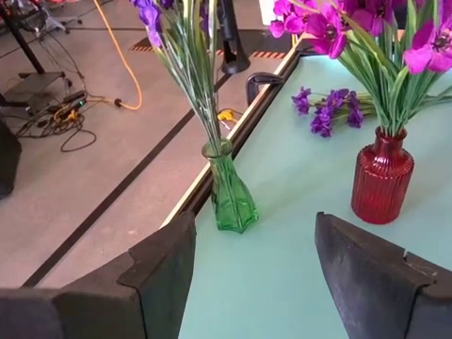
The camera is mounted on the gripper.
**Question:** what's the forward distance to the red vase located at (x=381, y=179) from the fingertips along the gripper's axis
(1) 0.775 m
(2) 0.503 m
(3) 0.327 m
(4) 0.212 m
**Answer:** (4) 0.212 m

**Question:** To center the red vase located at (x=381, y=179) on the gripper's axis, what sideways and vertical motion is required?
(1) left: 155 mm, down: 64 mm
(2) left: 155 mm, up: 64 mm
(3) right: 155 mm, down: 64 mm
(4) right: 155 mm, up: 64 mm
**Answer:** (3) right: 155 mm, down: 64 mm

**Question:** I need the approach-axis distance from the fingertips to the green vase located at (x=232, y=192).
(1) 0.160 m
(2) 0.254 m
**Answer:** (2) 0.254 m

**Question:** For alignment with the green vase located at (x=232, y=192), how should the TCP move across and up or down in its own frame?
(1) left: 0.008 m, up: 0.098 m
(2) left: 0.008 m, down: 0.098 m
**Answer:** (2) left: 0.008 m, down: 0.098 m

